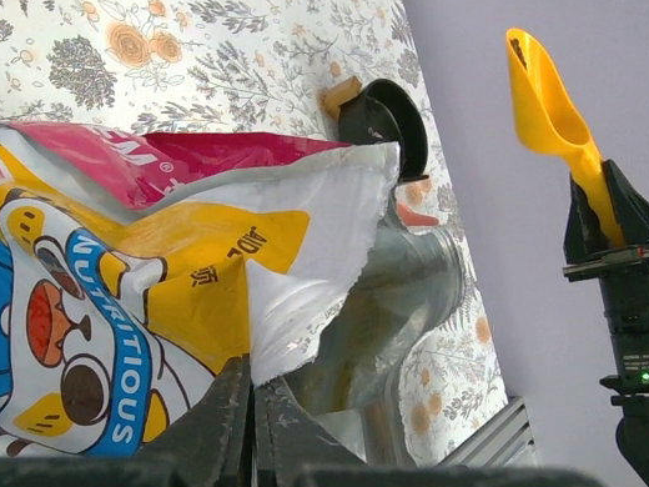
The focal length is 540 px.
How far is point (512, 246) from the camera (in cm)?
80.6
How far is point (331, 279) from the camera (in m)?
0.152
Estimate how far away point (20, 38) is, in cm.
41.3
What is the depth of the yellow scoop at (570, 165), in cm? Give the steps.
True size ~ 20.5 cm
Endpoints: (507, 46), (614, 247)
Size in pixels = sqrt((614 - 507)**2 + (247 - 46)**2) = 228 px
Distance = focal length * true size / size in pixels = 540 * 20.5 / 228 = 48.6 cm
